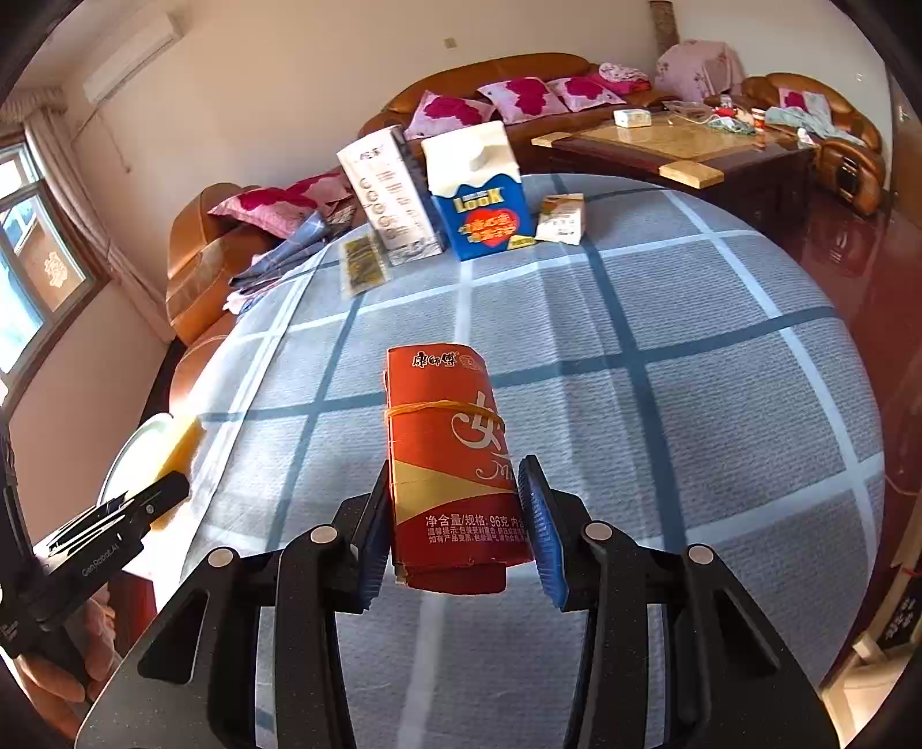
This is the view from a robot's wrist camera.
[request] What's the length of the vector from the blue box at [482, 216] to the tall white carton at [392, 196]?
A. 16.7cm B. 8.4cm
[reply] B
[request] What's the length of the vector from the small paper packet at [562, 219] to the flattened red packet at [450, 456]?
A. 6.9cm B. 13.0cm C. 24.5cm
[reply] C
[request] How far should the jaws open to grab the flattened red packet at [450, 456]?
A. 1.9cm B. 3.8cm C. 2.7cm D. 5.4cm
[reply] B
